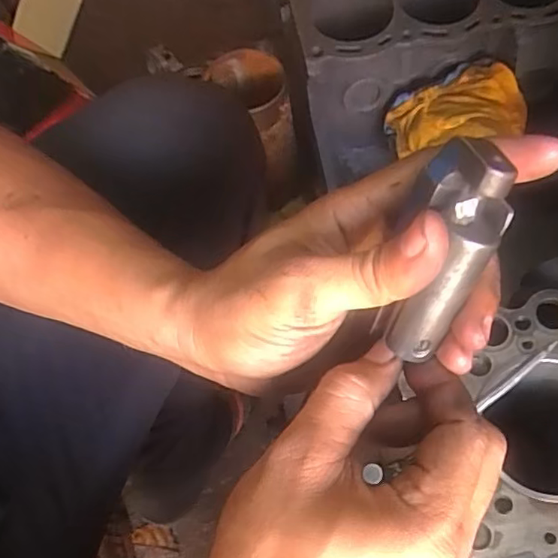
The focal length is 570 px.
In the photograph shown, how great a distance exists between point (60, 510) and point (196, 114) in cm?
27.5

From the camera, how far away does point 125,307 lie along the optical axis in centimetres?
26.6

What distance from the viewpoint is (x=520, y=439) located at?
49.0 centimetres

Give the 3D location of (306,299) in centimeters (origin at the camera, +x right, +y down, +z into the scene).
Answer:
(1.0, 0.8, 19.7)

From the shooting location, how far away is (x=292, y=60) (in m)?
0.962

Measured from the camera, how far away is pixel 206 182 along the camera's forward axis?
415mm

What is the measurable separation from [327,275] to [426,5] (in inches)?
23.47

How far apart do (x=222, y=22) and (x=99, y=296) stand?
90.8 cm

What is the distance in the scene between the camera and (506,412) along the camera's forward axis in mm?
493

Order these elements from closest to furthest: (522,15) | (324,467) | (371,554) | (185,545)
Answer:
(371,554) < (324,467) < (522,15) < (185,545)

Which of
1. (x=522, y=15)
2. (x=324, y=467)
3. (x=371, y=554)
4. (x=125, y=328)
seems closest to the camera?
(x=371, y=554)

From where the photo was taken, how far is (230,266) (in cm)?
22.6

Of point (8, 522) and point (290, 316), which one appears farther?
point (8, 522)

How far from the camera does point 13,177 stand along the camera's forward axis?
1.050 ft

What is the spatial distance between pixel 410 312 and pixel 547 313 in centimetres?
26.1

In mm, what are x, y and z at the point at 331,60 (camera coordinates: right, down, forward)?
(58, -216, 616)

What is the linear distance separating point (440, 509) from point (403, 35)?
1.788ft

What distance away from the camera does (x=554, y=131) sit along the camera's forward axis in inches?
28.25

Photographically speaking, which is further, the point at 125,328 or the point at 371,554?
the point at 125,328

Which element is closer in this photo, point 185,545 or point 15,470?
point 15,470

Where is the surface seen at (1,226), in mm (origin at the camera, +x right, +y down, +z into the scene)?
(-132, -22, 306)

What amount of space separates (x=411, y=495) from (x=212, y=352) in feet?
0.309

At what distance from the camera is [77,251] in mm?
287
